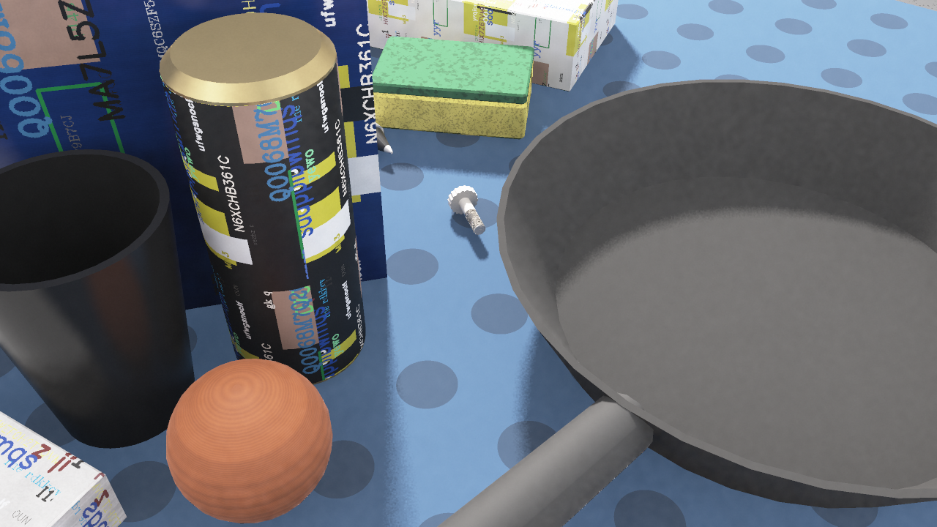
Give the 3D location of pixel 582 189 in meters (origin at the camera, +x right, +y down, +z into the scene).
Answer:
(0.054, -0.036, 0.392)

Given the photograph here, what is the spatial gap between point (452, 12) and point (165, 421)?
29.7 cm

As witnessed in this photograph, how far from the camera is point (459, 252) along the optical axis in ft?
1.254

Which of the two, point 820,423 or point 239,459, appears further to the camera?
point 820,423

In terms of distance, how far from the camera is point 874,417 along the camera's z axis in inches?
12.19

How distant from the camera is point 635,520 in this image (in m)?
0.281

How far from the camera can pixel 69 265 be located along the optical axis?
0.991ft

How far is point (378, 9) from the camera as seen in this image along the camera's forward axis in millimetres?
509

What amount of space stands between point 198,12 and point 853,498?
0.849 feet

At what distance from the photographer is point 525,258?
0.336 meters

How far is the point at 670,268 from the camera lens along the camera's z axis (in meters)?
0.370

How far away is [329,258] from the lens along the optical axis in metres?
0.284

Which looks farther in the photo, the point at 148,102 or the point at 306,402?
the point at 148,102

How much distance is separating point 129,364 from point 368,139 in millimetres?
119

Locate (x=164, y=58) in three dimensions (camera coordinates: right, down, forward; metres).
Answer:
(-0.091, -0.062, 0.247)

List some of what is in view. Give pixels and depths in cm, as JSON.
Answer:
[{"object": "can", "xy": [271, 186], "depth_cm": 25.3}, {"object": "bolt", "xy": [466, 206], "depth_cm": 39.2}]

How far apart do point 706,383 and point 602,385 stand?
0.074 m
